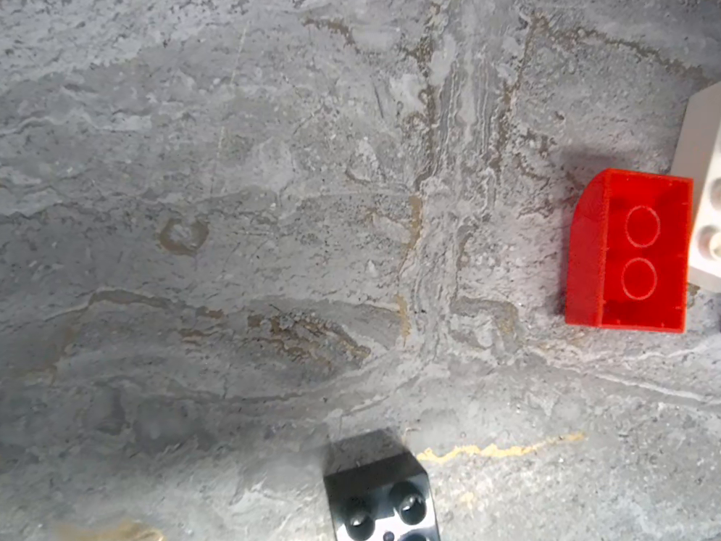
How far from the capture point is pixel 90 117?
15.4 cm

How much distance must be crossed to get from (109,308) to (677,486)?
21.3cm

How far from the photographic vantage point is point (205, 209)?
0.517 ft

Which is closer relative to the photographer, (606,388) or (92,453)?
(92,453)

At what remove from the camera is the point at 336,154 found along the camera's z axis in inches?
6.51

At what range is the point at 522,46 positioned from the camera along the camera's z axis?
17.8cm

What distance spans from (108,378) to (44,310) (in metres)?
0.027

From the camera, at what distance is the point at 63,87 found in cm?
15.3

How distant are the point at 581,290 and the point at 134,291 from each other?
0.477 ft

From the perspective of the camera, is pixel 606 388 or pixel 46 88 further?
pixel 606 388

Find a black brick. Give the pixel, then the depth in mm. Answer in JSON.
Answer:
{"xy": [386, 525], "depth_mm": 145}

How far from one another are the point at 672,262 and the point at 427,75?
0.330ft

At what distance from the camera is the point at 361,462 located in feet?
0.531

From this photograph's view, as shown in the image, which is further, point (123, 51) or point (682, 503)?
point (682, 503)

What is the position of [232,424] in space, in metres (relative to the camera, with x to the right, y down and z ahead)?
(-0.042, 0.047, 0.156)

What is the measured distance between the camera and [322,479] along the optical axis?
160mm

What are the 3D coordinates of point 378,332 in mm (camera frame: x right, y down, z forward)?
(6, 20, 165)

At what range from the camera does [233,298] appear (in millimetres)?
158
